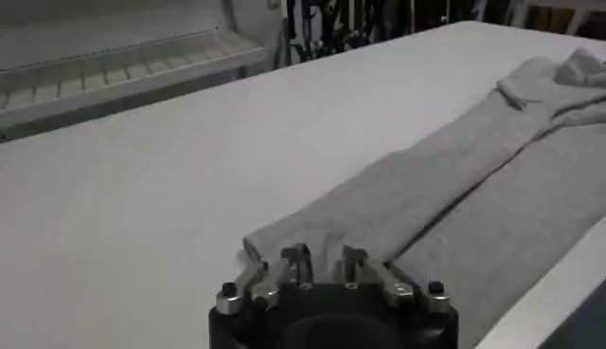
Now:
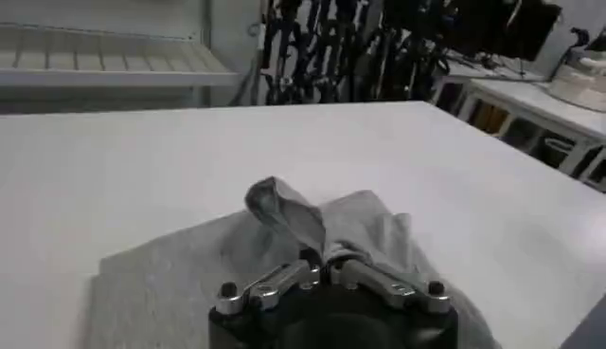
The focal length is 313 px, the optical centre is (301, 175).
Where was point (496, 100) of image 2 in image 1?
[553, 2]
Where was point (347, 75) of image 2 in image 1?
[377, 24]
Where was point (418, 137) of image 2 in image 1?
[466, 55]
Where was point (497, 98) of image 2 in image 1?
[554, 1]
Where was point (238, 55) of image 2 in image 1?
[264, 33]
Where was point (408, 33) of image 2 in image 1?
out of view
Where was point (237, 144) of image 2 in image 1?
[283, 100]
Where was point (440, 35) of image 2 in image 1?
out of view
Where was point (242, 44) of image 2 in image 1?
[266, 18]
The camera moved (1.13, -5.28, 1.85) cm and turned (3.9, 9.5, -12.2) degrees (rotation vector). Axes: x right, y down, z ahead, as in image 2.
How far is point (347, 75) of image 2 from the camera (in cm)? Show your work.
Same point in image 1: (377, 24)
Lens distortion: small
Without the rotation = (377, 24) rotated by (-3.9, -9.5, 12.2) degrees = (349, 67)
Parallax in y = 67 - 75 = -8 px, too small to triangulate
Estimated depth ≈ 147.6 cm
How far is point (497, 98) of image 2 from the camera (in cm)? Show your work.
Same point in image 1: (554, 1)
Lens distortion: small
Without the rotation = (554, 1) rotated by (-3.9, -9.5, 12.2) degrees = (496, 89)
Parallax in y = 89 - 98 = -9 px, too small to triangulate
Estimated depth ≈ 138.5 cm
